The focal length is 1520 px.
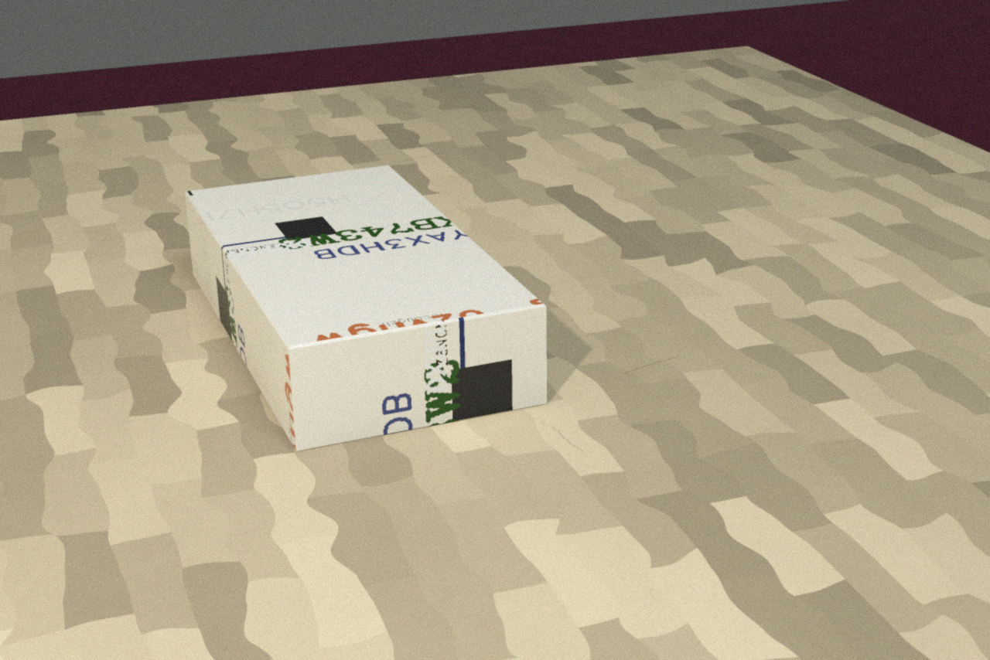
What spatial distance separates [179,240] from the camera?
2.213 feet

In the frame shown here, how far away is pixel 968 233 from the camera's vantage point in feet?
2.192

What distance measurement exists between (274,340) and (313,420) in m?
0.030

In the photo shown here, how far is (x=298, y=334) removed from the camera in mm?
483

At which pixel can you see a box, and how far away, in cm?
(363, 306), 50.4 cm

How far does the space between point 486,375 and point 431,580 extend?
0.334 feet

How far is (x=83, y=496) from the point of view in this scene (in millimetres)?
465

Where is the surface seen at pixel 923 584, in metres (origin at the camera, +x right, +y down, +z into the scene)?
(0.117, 0.069, 0.414)

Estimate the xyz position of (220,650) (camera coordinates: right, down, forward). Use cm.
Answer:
(-7.1, 8.3, 39.1)

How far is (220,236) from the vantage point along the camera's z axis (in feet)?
1.864

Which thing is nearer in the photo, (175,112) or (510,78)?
(175,112)

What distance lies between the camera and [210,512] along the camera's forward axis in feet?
1.494

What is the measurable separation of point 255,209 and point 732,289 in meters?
0.193

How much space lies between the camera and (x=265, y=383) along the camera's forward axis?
1.705 ft

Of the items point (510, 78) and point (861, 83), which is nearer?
point (510, 78)

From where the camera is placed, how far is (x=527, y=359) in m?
0.508

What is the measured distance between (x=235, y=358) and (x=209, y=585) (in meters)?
0.152

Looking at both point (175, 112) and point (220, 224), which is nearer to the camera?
point (220, 224)
